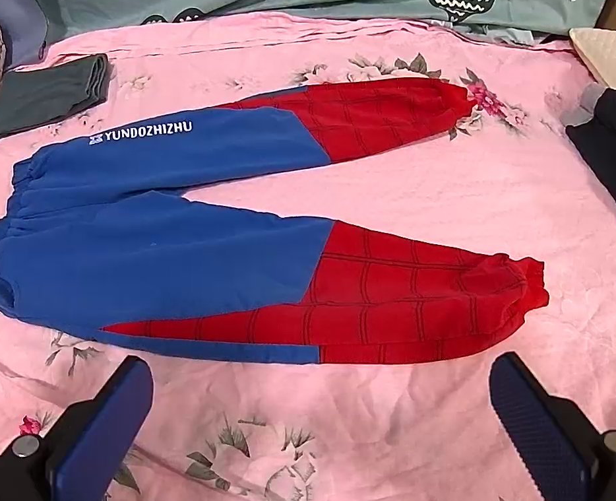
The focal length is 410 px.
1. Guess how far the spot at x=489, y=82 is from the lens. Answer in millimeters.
600 mm.
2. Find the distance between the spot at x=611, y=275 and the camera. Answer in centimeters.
39 cm.
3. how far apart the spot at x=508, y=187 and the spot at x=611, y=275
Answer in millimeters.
174 mm.
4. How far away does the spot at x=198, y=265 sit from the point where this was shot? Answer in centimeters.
38 cm.
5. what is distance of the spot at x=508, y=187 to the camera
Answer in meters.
0.46 m.
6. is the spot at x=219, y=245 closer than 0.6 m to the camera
Yes.
